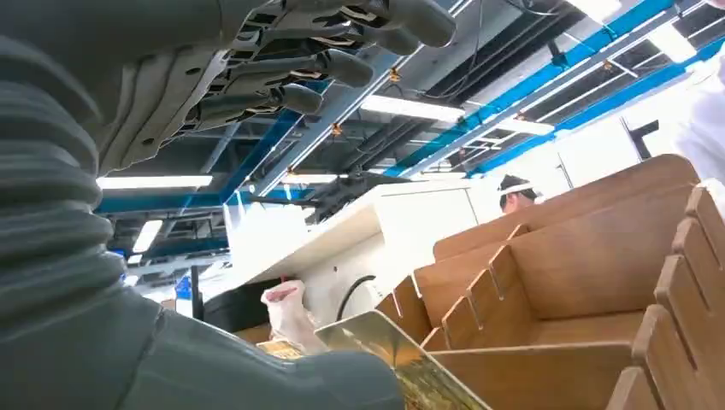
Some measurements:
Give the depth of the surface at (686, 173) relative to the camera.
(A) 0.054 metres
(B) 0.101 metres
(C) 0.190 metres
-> (C)
